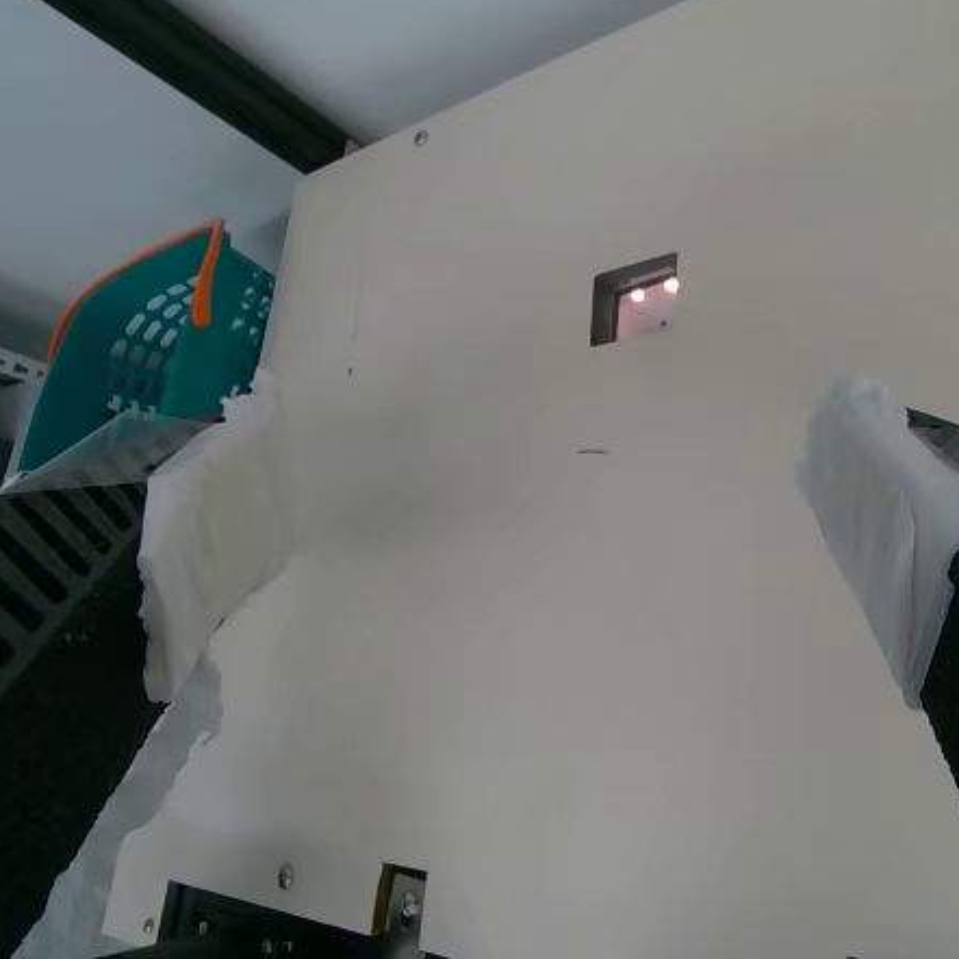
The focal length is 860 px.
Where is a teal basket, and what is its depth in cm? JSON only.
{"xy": [192, 324], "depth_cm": 71.5}
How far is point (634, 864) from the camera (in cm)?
42.6
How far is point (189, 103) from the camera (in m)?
0.775
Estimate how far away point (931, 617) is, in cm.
8.7
